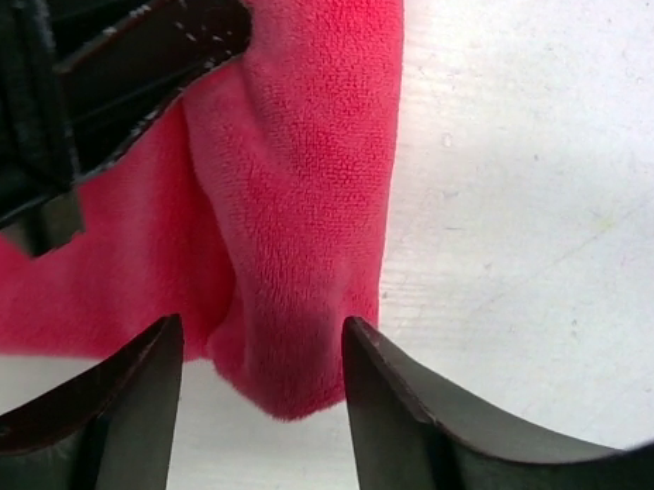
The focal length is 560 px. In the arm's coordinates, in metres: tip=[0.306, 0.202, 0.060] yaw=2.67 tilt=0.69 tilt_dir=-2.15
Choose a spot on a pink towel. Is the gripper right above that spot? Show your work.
Pink towel: at (241, 218)
Where the gripper would land: (258, 318)
Error right in the image ≈ -0.005 m
Error up in the image ≈ 0.029 m
Image right, in the arm's axes = (cos(yaw), sin(yaw)) = (cos(2.67), sin(2.67)) = (-0.891, 0.454)
Image up, in the arm's axes = (-sin(yaw), cos(yaw)) = (-0.454, -0.891)
Move = error right × image right + error up × image up = -0.005 × (-0.891, 0.454) + 0.029 × (-0.454, -0.891) = (-0.009, -0.028) m
New position = tip + move = (0.306, 0.202) + (-0.009, -0.028) = (0.297, 0.174) m
Length of the move = √((-0.009)² + (-0.028)²) = 0.029 m
Lined up (within 0.02 m)? 0.029 ≥ 0.02, so no
